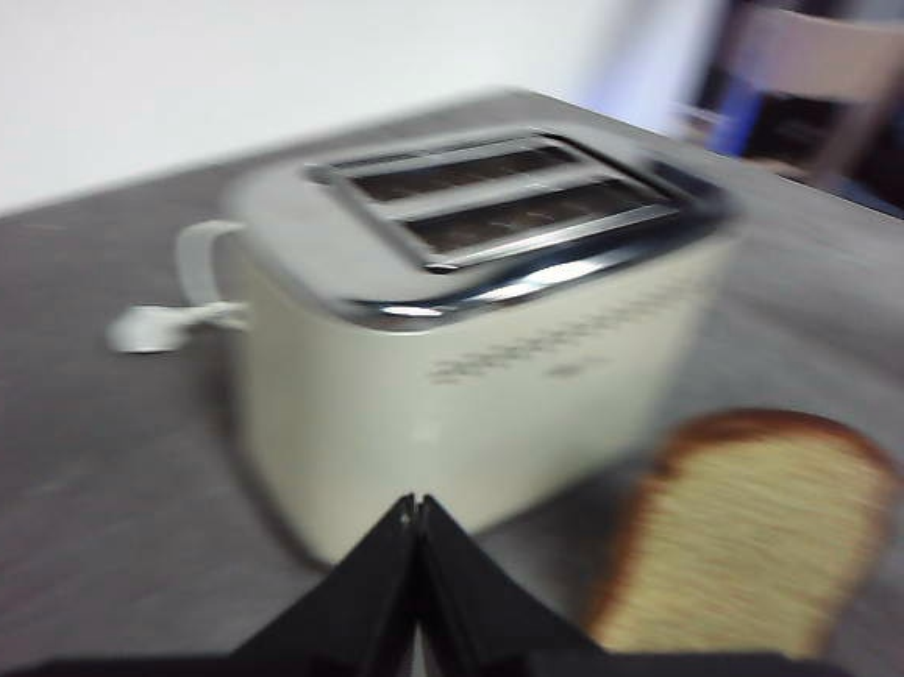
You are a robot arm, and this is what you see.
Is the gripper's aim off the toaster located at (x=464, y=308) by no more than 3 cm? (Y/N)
Y

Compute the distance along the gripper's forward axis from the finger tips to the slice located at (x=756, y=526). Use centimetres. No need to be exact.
15 cm

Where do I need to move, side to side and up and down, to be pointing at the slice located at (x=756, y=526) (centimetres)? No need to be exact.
15 cm right, then 10 cm down

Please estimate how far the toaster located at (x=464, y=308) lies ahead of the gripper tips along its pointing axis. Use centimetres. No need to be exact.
15 cm

